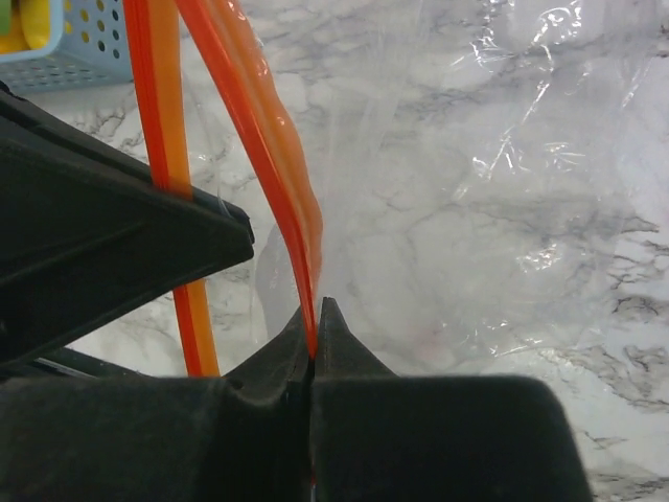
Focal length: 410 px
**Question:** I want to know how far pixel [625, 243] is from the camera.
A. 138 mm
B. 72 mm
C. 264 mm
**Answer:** C

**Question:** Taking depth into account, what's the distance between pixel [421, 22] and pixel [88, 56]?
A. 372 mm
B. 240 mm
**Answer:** B

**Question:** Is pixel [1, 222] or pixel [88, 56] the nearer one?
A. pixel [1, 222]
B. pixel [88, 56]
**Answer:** A

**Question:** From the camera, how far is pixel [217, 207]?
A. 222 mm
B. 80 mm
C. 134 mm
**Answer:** C

